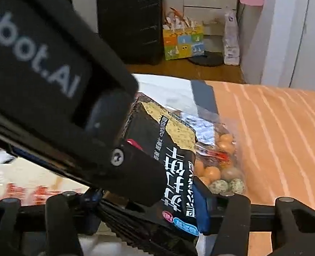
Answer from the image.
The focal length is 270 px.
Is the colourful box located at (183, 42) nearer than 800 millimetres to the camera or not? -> no
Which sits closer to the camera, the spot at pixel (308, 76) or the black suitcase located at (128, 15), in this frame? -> the spot at pixel (308, 76)
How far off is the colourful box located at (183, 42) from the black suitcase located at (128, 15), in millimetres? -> about 399 millimetres
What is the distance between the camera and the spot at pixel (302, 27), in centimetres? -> about 100.9 centimetres
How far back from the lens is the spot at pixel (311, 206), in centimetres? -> about 21.1 centimetres
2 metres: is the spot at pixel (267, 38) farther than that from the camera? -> no
